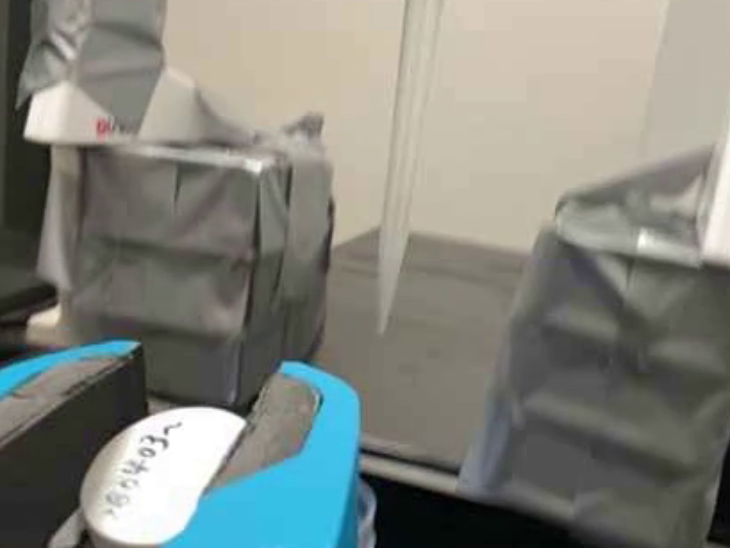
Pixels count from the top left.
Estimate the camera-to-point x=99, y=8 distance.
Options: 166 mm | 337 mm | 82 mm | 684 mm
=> 337 mm
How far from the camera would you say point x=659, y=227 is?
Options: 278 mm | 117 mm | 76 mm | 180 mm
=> 278 mm
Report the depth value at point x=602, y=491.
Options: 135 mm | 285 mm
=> 285 mm
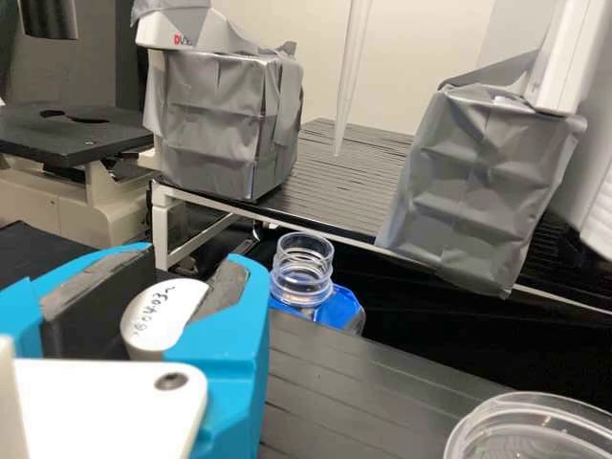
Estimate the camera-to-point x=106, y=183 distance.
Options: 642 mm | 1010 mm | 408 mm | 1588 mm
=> 408 mm
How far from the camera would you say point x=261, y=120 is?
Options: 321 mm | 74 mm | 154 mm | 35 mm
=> 321 mm
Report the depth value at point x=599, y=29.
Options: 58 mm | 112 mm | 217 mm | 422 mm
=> 217 mm
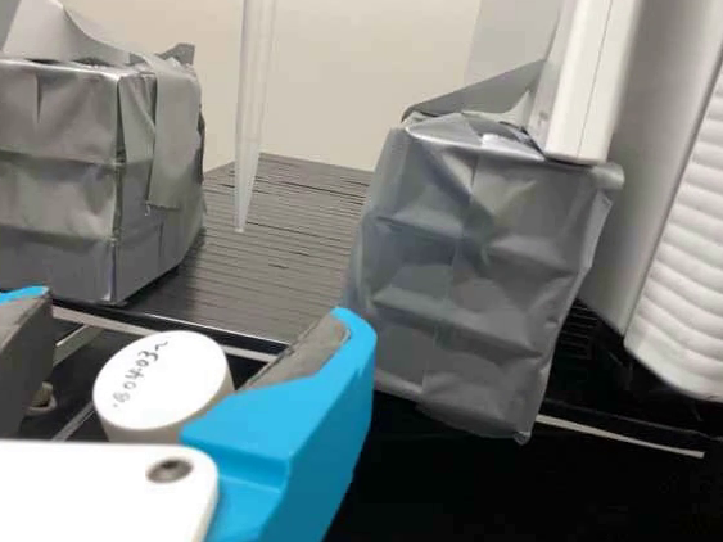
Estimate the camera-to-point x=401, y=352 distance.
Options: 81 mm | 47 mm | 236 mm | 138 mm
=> 236 mm
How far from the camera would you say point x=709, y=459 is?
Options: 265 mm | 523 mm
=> 265 mm
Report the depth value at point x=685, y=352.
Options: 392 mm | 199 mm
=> 199 mm
